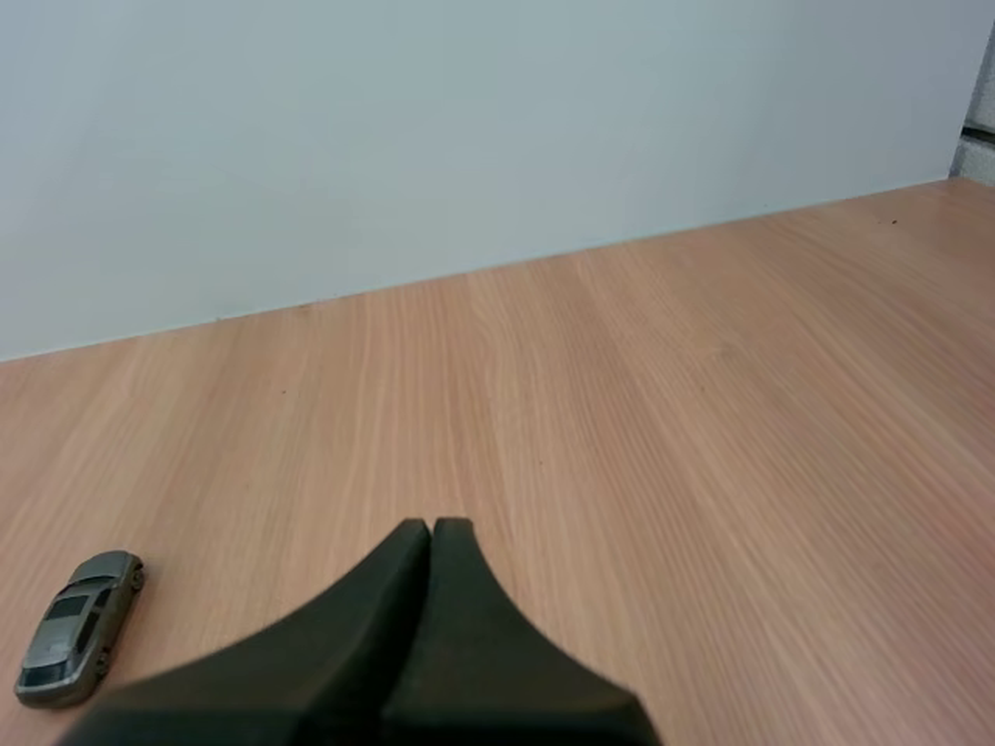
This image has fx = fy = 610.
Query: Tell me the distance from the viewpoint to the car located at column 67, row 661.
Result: about 0.227 meters
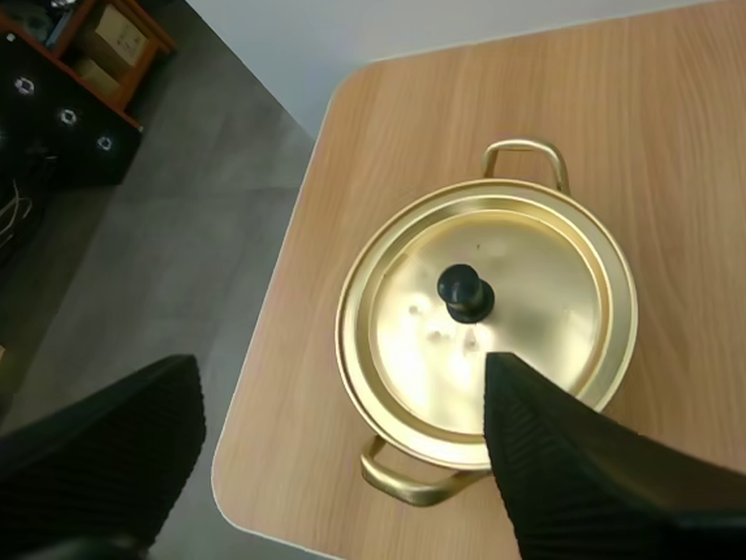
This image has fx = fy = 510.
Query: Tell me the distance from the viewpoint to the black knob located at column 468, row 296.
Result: about 0.252 meters
